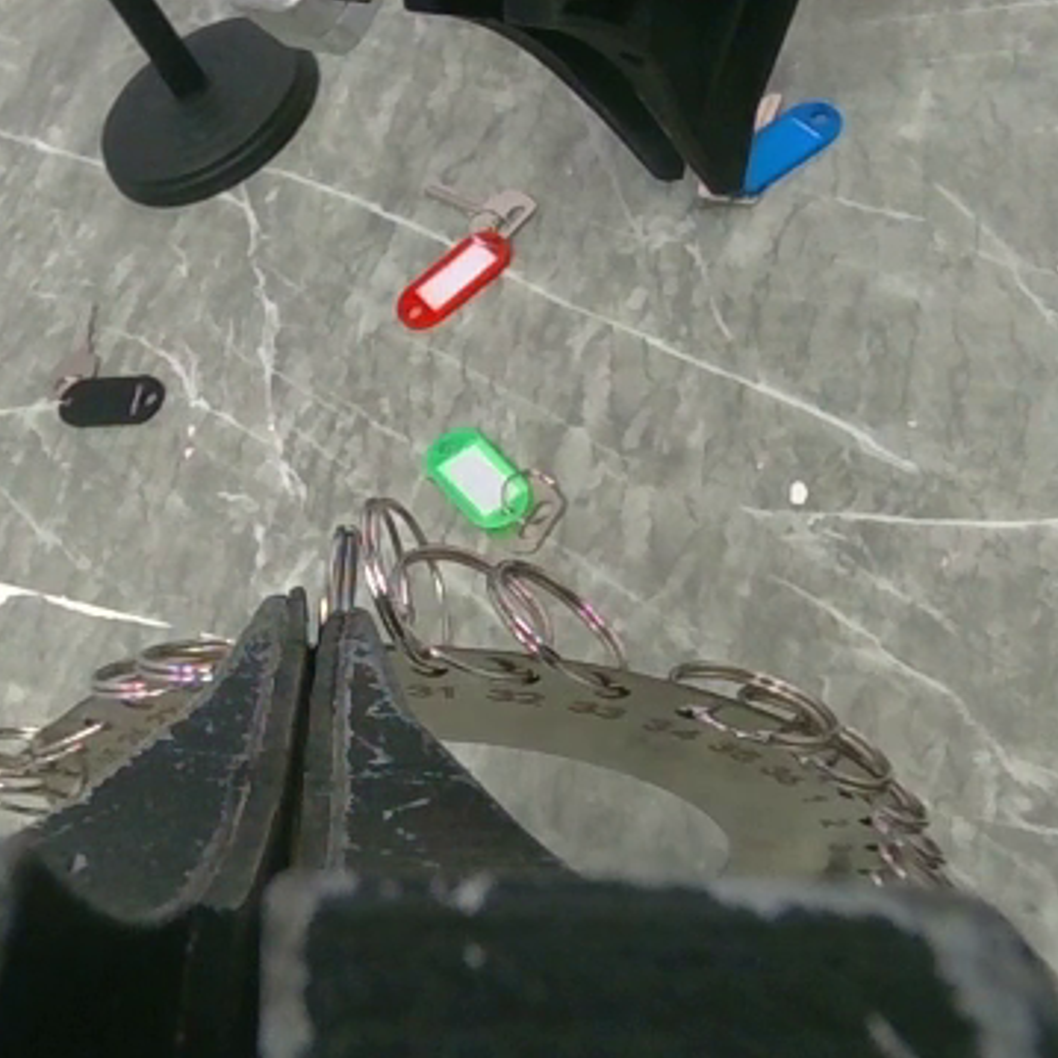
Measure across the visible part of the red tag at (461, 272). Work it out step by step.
Actual size ≈ 4.8 cm
Endpoints: (402, 322), (501, 239)
Size in pixels = √((501 − 402)² + (322 − 239)²) = 129 px
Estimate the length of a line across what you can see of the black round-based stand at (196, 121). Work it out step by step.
Actual size ≈ 10.4 cm
Endpoints: (112, 181), (298, 51)
Size in pixels = √((298 − 112)² + (181 − 51)²) = 227 px
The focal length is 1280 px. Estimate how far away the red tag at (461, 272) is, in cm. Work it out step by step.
Depth = focal length × actual size ÷ size in pixels = 1280 × 4.8 ÷ 129 = 47.6 cm
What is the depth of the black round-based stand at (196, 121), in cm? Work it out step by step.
Depth = focal length × actual size ÷ size in pixels = 1280 × 10.4 ÷ 227 = 58.6 cm
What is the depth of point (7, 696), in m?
0.46
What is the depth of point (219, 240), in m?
0.55
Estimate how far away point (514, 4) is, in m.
0.35
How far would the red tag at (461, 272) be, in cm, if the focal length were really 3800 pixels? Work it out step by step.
Depth = focal length × actual size ÷ size in pixels = 3800 × 4.8 ÷ 129 = 141.4 cm
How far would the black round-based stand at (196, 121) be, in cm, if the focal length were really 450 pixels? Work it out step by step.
Depth = focal length × actual size ÷ size in pixels = 450 × 10.4 ÷ 227 = 20.6 cm
